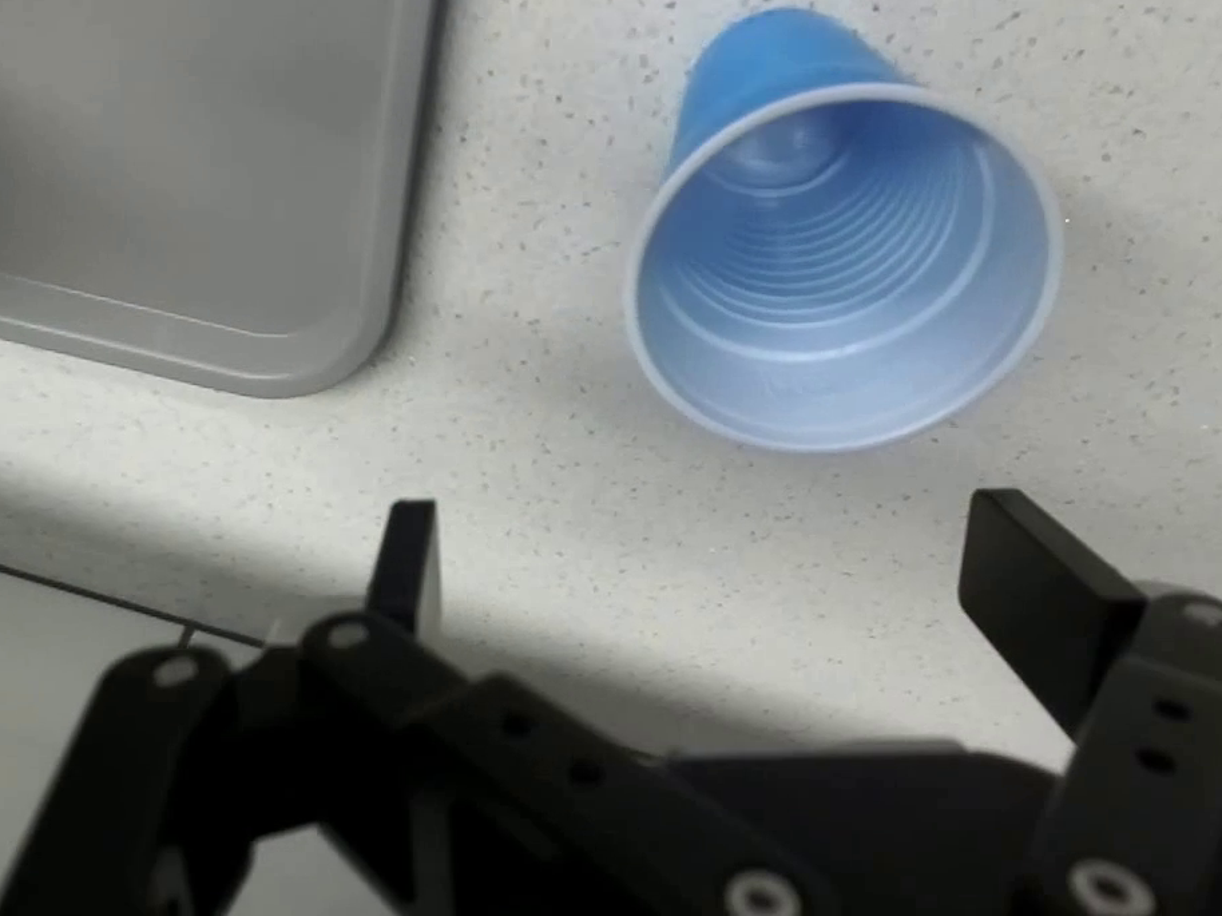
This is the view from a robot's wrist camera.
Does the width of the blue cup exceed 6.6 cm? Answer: yes
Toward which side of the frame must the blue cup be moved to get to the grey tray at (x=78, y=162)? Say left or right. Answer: left
